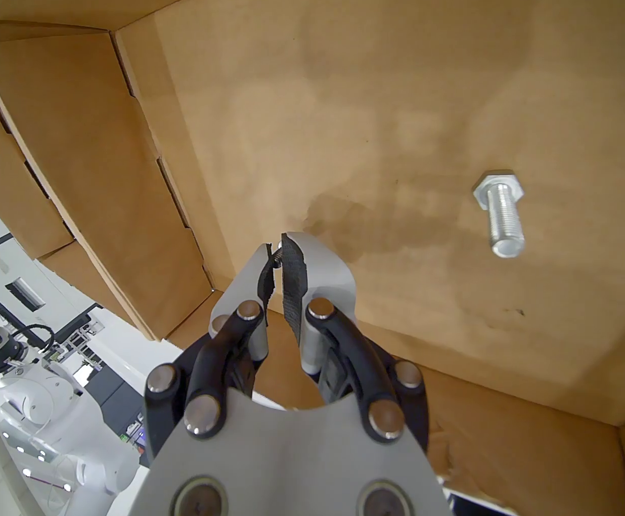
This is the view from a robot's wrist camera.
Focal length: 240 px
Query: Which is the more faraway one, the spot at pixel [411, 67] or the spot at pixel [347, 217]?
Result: spot at pixel [347, 217]
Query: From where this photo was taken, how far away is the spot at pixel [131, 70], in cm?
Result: 12.3
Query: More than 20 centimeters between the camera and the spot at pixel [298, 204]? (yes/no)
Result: No.
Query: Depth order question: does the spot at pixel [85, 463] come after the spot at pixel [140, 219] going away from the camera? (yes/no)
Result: Yes.
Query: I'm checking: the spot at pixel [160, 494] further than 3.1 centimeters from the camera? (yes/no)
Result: Yes.
